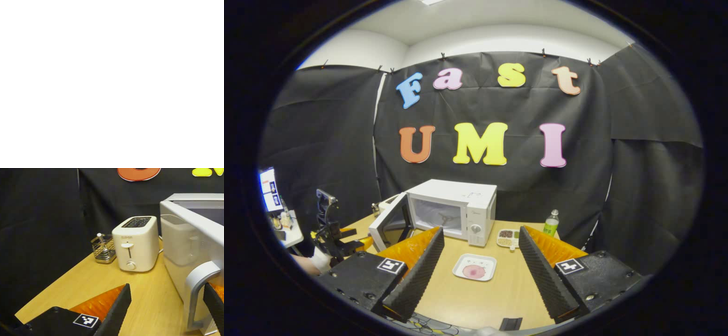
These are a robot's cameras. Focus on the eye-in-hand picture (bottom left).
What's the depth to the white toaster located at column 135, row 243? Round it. 0.41 meters
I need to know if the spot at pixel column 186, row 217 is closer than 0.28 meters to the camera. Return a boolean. True
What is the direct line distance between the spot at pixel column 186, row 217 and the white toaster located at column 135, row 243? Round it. 0.24 meters
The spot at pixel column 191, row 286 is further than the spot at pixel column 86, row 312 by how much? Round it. 0.02 meters
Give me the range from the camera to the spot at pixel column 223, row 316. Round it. 0.07 meters
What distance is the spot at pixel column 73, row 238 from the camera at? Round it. 0.88 meters
